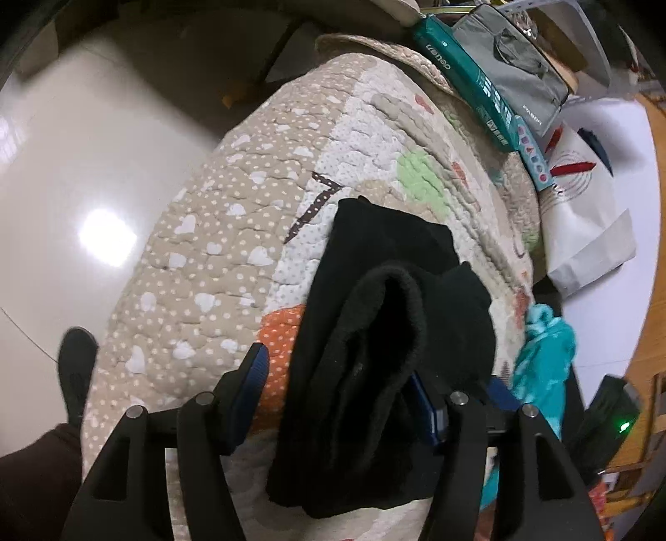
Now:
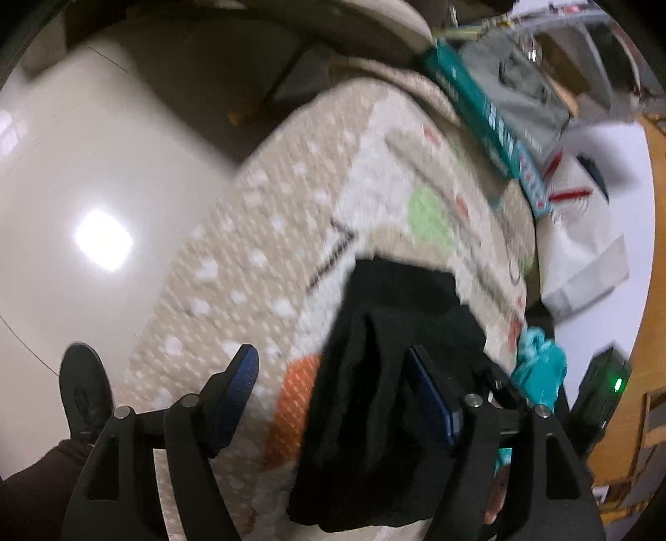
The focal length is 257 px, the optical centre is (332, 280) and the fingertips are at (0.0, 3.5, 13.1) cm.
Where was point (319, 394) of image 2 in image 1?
[300, 354]
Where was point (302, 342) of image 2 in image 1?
[279, 293]
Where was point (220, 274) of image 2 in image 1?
[198, 228]
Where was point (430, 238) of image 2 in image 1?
[423, 197]
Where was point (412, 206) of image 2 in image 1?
[403, 166]
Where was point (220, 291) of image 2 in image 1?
[196, 243]
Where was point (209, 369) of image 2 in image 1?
[181, 323]
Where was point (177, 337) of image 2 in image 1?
[152, 293]
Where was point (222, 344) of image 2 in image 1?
[194, 296]
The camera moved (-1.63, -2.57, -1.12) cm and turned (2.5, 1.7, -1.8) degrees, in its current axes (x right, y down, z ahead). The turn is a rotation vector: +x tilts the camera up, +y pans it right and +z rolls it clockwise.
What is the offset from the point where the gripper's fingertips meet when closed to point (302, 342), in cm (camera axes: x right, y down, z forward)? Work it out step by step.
Same point in image 1: (279, 293)
Lens distortion: small
Corrected for the turn = (279, 293) rotated by (-2.5, -1.7, 1.8) degrees = (270, 303)
Disparity in y = 303 - 342 = -39 px
Pixels from centre = 303 - 280 = 23 px
Depth = (focal length * move down - pixels from centre * move ahead) / disparity = (257 * (-2.57) - 23 * (-1.12)) / (-39) = (-660.49 - (-25.76)) / (-39) = -634.73 / (-39) = 16.3 cm
Right of the camera ≈ -1.9 cm
Down from the camera ≈ 4.1 cm
From the fingertips = (right, down, depth) - fingertips = (-1.9, 4.1, 16.3) - (0.0, 3.5, 13.1) = (-1.9, 0.6, 3.2) cm
Between the fingers? no
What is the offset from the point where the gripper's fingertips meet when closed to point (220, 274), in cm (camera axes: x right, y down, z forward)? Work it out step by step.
Same point in image 1: (198, 228)
Lens distortion: too large to triangulate
Estimated depth ≈ 15.8 cm
Right of the camera ≈ -7.3 cm
Down from the camera ≈ -0.4 cm
From the fingertips = (right, down, depth) - fingertips = (-7.3, -0.4, 15.8) - (0.0, 3.5, 13.1) = (-7.3, -3.9, 2.7) cm
Between the fingers? no
